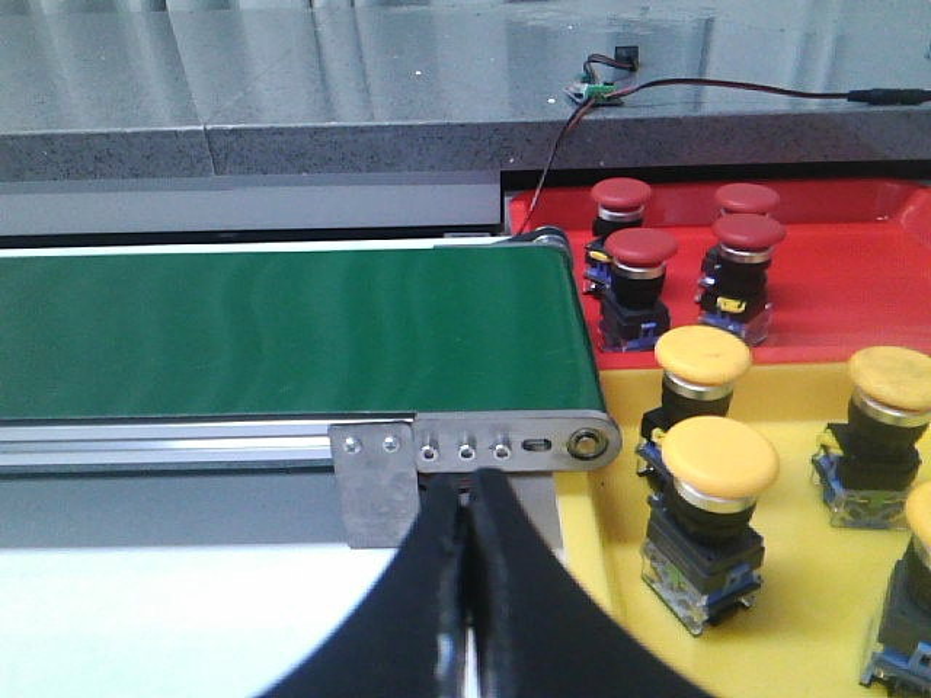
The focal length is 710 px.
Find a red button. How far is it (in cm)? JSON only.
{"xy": [642, 247], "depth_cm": 38.3}
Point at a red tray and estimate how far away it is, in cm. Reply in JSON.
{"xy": [851, 265], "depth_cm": 51.5}
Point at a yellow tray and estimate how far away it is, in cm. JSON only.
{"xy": [800, 643], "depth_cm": 27.0}
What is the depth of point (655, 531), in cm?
27.7
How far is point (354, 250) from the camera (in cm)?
41.1
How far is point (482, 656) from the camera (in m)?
0.091
